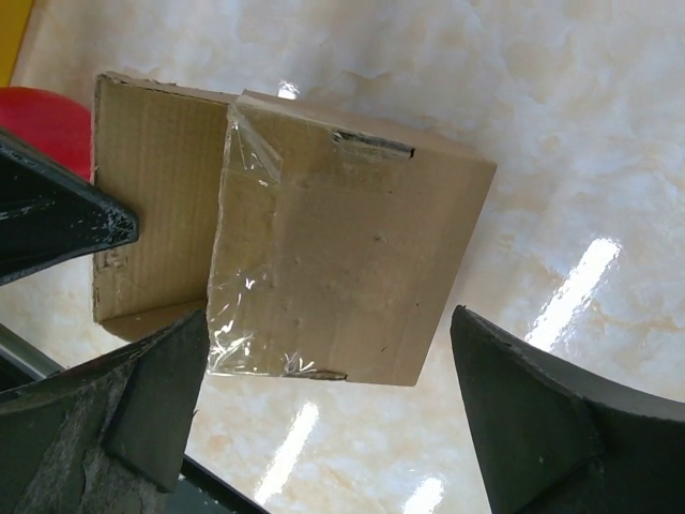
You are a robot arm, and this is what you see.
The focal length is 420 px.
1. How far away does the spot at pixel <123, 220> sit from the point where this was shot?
6.7 inches.
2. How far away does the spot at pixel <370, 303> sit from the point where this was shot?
7.1 inches.
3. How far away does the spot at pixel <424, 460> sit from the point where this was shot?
10.6 inches.
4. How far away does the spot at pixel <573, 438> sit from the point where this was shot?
2.8 inches.
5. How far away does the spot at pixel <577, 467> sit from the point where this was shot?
2.8 inches.
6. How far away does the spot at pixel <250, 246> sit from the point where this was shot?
6.2 inches.
